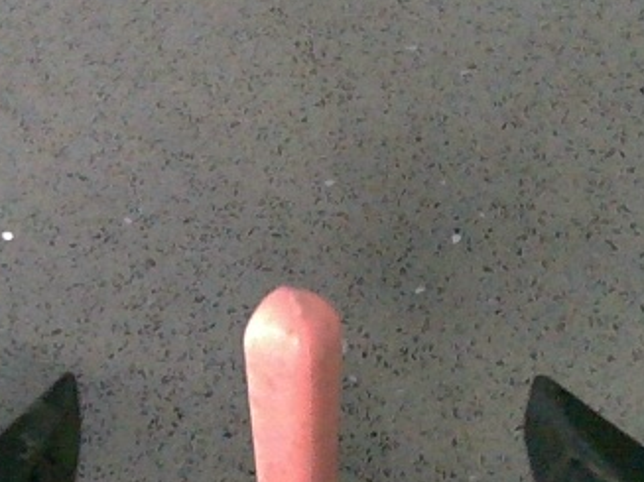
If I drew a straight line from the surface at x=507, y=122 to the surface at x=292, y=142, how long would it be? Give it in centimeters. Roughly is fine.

8 centimeters

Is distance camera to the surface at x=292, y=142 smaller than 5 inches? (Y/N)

N

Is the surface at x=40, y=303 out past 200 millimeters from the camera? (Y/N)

Y

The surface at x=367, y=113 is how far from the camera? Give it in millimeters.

318 millimeters

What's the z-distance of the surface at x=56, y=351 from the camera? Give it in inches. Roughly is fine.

12 inches

